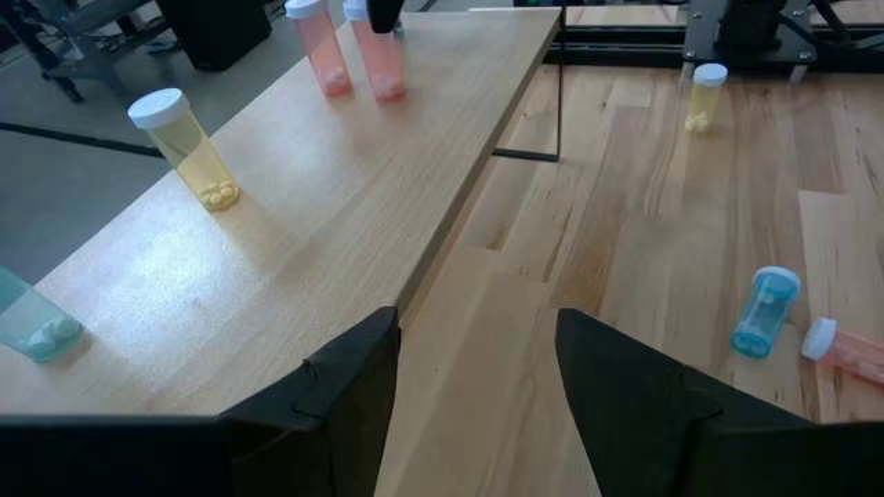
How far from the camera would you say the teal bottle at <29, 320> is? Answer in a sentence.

I'd estimate 19 centimetres.

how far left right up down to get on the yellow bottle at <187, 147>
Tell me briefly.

Roughly 14 centimetres to the left and 3 centimetres up.

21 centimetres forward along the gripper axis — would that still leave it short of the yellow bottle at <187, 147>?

no

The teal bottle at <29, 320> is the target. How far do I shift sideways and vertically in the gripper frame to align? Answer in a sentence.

To line the gripper up with the teal bottle at <29, 320> in its own frame, it should move 19 centimetres to the left and 4 centimetres down.

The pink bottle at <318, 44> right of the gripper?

no

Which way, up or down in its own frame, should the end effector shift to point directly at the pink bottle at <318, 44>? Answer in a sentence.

To aim directly at the pink bottle at <318, 44>, the end effector must shift, in its own frame, up.

